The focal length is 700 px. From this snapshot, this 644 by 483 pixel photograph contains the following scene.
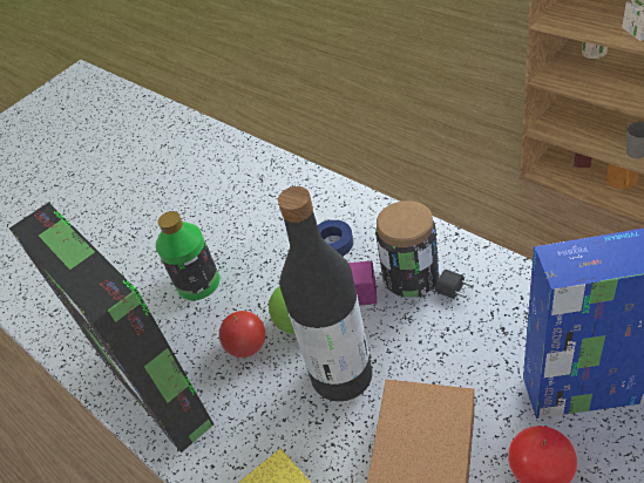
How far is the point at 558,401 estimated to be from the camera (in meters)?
0.757

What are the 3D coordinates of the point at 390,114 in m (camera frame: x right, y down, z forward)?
(0.235, -0.442, 2.470)

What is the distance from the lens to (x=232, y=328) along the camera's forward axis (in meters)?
0.864

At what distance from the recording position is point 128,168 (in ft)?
3.966

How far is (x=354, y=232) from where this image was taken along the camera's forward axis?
3.330ft

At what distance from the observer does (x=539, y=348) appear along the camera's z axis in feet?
2.309

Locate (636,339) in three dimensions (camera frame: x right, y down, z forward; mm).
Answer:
(297, 93, 682)

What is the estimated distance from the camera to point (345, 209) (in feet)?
3.447

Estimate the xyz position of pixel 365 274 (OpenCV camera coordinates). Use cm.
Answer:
(5.5, 4.3, 89.8)

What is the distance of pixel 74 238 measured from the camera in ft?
2.333

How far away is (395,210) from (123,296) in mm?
368

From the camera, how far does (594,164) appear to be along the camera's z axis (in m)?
2.133

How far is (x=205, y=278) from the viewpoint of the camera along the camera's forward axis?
95.8 cm
